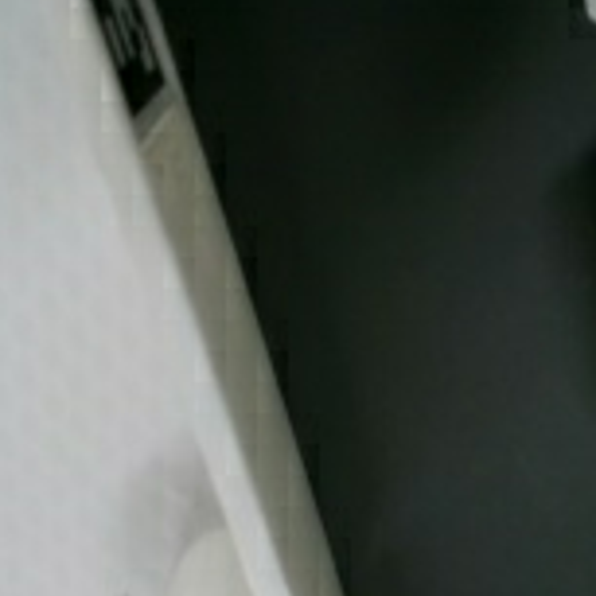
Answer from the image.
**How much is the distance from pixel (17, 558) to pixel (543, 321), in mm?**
approximately 130 millimeters

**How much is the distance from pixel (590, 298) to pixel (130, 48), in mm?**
approximately 101 millimeters

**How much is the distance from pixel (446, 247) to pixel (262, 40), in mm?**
approximately 47 millimeters

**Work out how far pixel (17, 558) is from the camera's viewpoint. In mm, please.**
approximately 156 millimeters

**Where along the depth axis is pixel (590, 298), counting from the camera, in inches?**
approximately 5.3 inches

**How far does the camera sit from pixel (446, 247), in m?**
approximately 0.135 meters

